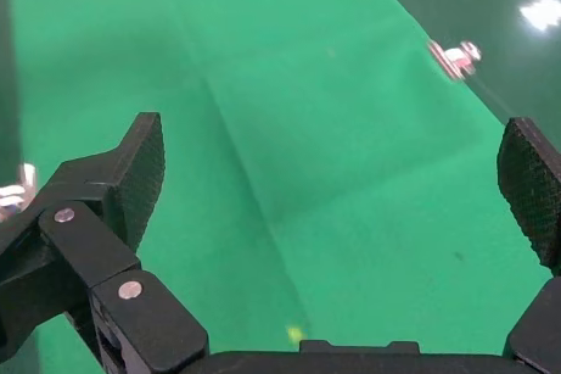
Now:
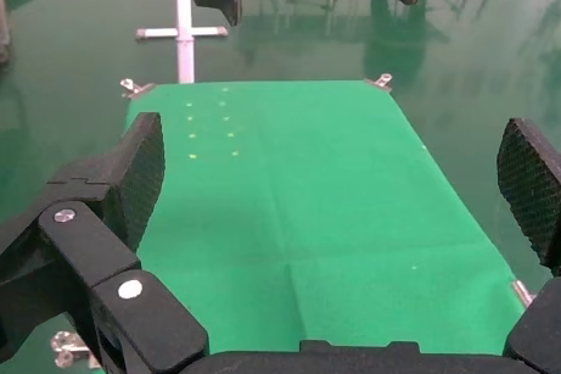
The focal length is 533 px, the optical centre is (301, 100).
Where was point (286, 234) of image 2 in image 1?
[198, 50]
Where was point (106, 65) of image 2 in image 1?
out of view
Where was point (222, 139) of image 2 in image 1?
out of view
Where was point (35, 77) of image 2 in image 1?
out of view
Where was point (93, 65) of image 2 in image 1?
out of view
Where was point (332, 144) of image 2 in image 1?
out of view
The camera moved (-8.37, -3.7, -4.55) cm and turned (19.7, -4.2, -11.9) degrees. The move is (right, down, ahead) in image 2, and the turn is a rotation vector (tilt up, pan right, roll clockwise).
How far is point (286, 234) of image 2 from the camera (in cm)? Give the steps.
Match in image 1: (198, 50)
Lens distortion: small
Corrected for the turn = (198, 50) rotated by (-19.7, 4.2, 11.9) degrees = (230, 218)
Parallax in x = 230 − 286 = -56 px
Pixels from centre = 230 − 301 = -71 px
Depth = (focal length × move right − pixels from centre × move ahead) ÷ parallax = (533 × (-8.37) − (-71) × (-4.55)) ÷ (-56) = (-4461.21 − 323.05) ÷ (-56) = -4784.26 ÷ (-56) = 85.4 cm
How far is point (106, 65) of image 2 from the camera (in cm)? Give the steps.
Match in image 1: out of view, so can't triangulate
Depth ≈ 240.0 cm
